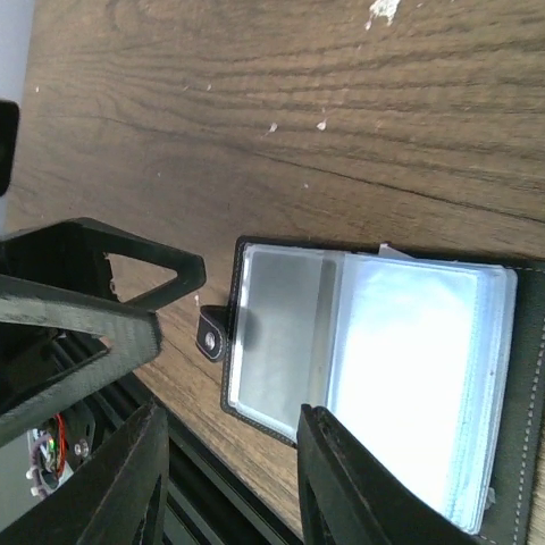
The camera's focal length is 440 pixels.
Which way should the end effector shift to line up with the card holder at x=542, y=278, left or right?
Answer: right
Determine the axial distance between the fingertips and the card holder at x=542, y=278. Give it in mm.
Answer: 64
